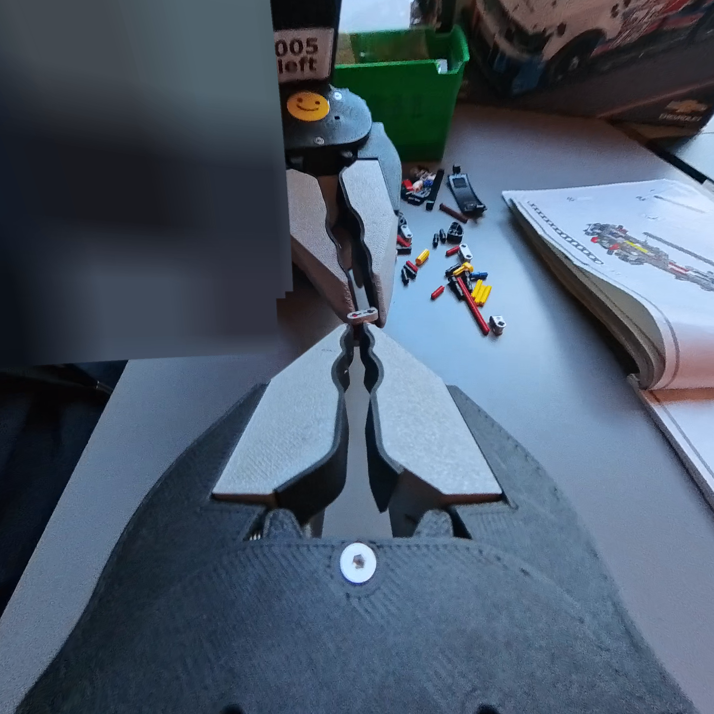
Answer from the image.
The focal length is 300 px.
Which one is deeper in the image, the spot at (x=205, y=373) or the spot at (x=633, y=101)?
the spot at (x=633, y=101)
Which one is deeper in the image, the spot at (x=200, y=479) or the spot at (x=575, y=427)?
the spot at (x=575, y=427)
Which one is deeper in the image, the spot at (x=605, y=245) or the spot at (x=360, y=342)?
the spot at (x=605, y=245)
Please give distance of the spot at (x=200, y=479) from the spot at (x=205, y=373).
roughly 18.1 centimeters
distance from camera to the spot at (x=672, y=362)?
roughly 17.6 centimeters
